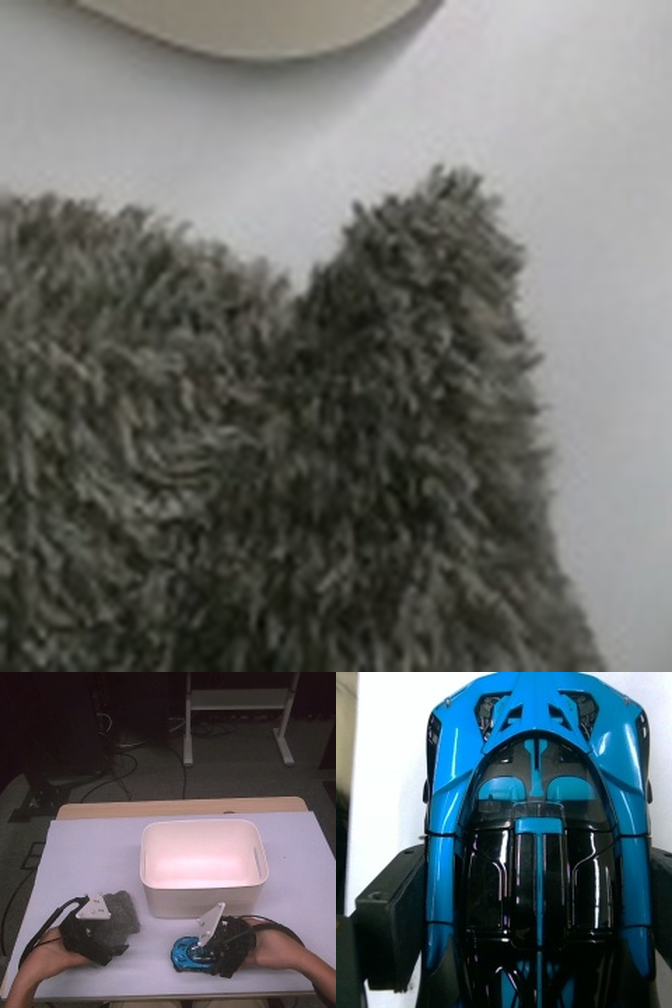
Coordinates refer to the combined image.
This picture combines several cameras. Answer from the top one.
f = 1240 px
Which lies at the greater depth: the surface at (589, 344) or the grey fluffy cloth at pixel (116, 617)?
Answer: the surface at (589, 344)
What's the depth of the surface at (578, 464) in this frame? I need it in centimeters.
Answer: about 16.2 centimeters
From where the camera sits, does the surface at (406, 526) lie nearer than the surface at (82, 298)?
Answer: yes
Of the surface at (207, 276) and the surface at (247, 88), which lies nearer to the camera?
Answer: the surface at (207, 276)
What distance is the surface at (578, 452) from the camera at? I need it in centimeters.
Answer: about 16.3 centimeters
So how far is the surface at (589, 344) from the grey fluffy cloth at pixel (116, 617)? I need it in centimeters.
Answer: about 7.8 centimeters
